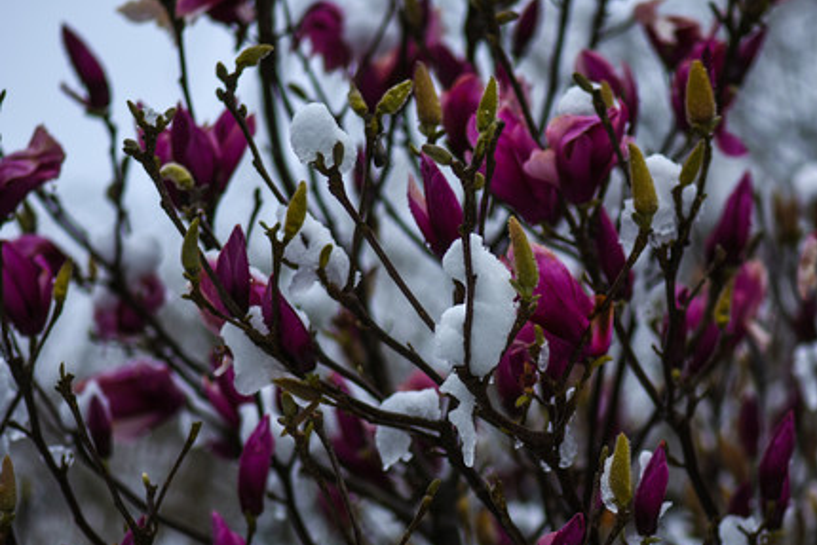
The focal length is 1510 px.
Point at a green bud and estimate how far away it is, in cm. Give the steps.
Position in the image: (643, 187)
Opposite edges: (633, 143), (650, 223)
Size in the image = √((650 − 633)² + (223 − 143)²) = 82 px
Physical size ≈ 4.0 cm
Depth = focal length × physical size ÷ size in the image = 1510 × 4.0 ÷ 82 = 73.7 cm
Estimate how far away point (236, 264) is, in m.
0.758
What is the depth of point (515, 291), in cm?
72.4
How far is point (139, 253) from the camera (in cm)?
108.3
